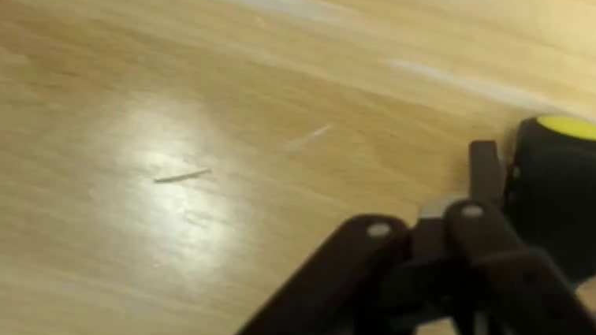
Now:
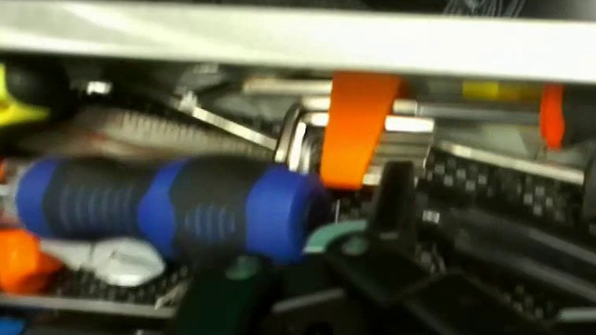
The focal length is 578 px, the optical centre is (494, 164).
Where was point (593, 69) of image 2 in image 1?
out of view
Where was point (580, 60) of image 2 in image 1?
out of view
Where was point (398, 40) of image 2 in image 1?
out of view
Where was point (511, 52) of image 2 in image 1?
out of view
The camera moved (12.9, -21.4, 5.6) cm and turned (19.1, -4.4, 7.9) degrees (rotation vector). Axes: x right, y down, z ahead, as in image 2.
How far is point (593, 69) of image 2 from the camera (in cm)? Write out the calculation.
Same point in image 1: out of view, so can't triangulate
Depth by eye ≈ 23.0 cm
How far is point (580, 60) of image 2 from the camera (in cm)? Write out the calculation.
Same point in image 1: out of view, so can't triangulate
Depth by eye ≈ 23.1 cm
